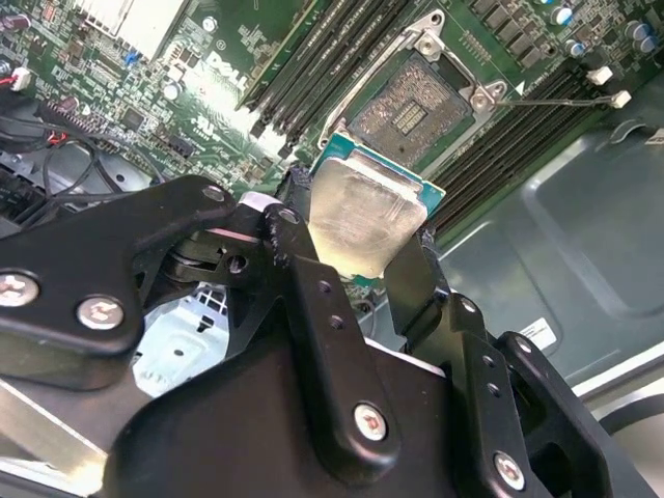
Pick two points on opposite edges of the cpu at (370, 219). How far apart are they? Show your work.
Physical size ≈ 4.0 cm
Edge pixels: (311, 186), (407, 240)
Size in the image = √((407 − 311)² + (240 − 186)²) = 110 px
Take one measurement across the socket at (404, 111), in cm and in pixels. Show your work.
Physical size ≈ 4.8 cm
Edge pixels: (381, 89), (436, 141)
Size in the image = √((436 − 381)² + (141 − 89)²) = 76 px
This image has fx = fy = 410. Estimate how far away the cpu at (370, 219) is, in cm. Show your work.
Distance from the camera = focal length × physical size ÷ size in the image = 410 × 4.0 ÷ 110 = 14.9 cm
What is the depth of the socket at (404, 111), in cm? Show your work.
Distance from the camera = focal length × physical size ÷ size in the image = 410 × 4.8 ÷ 76 = 25.9 cm
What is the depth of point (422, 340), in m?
0.118
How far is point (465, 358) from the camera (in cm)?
9.2
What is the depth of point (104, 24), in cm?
22.1
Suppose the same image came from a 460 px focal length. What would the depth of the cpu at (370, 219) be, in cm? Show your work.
Distance from the camera = focal length × physical size ÷ size in the image = 460 × 4.0 ÷ 110 = 16.7 cm
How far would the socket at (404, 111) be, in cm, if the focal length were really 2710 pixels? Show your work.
Distance from the camera = focal length × physical size ÷ size in the image = 2710 × 4.8 ÷ 76 = 171.2 cm
